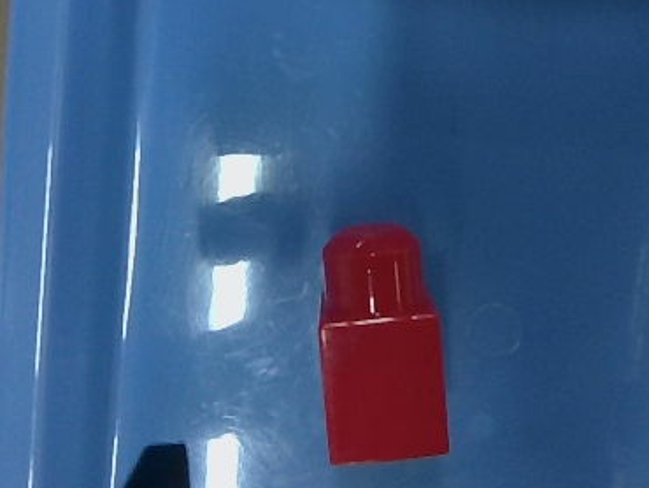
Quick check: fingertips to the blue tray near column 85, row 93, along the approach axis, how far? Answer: about 4.4 centimeters
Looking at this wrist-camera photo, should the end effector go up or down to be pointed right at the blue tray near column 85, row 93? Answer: up
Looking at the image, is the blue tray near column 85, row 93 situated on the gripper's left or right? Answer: left
